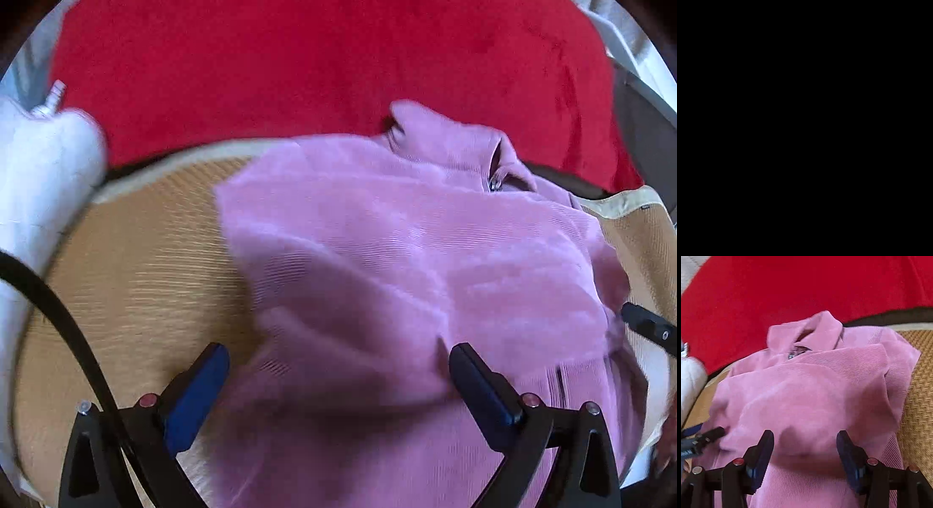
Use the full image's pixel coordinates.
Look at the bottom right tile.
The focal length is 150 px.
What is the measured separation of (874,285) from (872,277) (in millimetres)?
20

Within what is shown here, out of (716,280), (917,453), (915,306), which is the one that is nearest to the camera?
(917,453)

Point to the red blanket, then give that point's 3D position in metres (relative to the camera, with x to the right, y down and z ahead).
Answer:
[825, 273], at (0.042, -0.246, 0.265)

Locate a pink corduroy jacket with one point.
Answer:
[813,393]

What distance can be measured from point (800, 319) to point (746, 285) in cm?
22.8

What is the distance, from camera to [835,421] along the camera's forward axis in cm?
13.4

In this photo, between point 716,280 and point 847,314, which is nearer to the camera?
point 847,314

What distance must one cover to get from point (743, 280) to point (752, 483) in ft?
1.66

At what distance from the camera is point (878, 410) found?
0.12m

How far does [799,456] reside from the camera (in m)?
0.13

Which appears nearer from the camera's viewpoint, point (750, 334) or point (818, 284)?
point (818, 284)

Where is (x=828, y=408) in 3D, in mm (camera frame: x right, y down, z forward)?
(21, 26, 142)

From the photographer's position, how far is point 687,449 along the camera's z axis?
0.14 meters

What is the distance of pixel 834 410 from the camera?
139 mm

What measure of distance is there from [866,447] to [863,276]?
0.31m

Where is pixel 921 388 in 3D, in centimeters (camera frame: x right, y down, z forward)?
(13.3, 0.4, 13.3)

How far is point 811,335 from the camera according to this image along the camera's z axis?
0.824 feet

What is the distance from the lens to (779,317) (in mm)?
345

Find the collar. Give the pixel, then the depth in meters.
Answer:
(813, 330), 0.262 meters

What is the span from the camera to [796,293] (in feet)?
1.02
